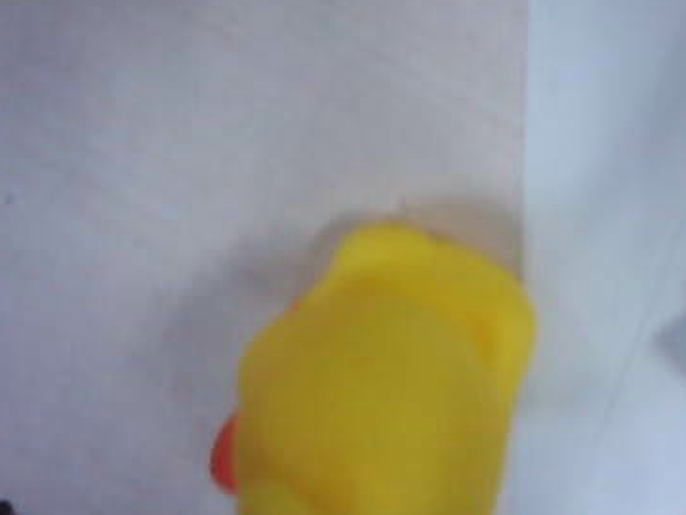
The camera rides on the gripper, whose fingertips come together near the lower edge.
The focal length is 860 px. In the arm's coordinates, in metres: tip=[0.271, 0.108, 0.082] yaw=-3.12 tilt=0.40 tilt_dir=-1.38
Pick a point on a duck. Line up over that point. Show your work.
Duck: pixel (378, 449)
Going straight down, the gripper lands at: (366, 508)
Gap right in the image: about 0.001 m
Gap up in the image: about 0.005 m
Image right, in the arm's axes = (cos(yaw), sin(yaw)) = (cos(-3.12), sin(-3.12)) = (-1.000, -0.022)
Image up, in the arm's axes = (-sin(yaw), cos(yaw)) = (0.022, -1.000)
Move = gap right * image right + gap up * image up = 0.001 * (-1.000, -0.022) + 0.005 * (0.022, -1.000) = (-0.001, -0.005) m
Goal = tip + move = (0.271, 0.108) + (-0.001, -0.005) = (0.270, 0.103) m
Distance to move = sqrt((-0.001)^2 + (-0.005)^2) = 0.005 m
Lined up already (within 0.02 m)? 0.005 < 0.02, so yes
